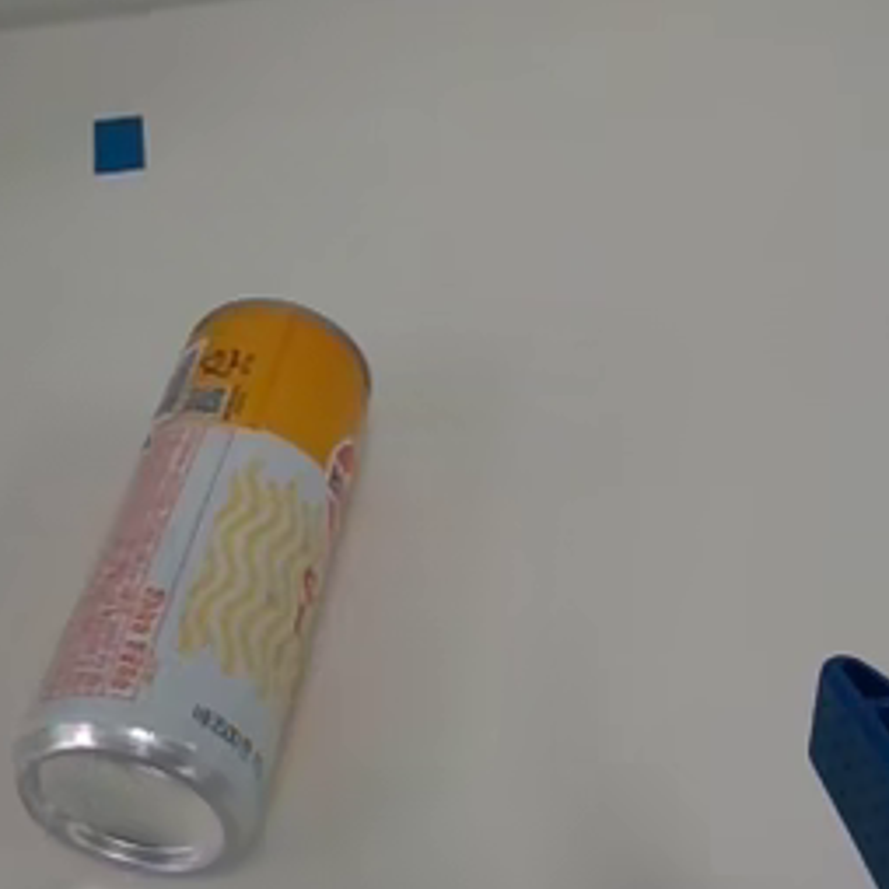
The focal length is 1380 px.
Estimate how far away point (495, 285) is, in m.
0.441
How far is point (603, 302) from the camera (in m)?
0.432
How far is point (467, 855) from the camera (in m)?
0.294
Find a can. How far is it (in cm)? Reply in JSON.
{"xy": [176, 684], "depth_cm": 27.3}
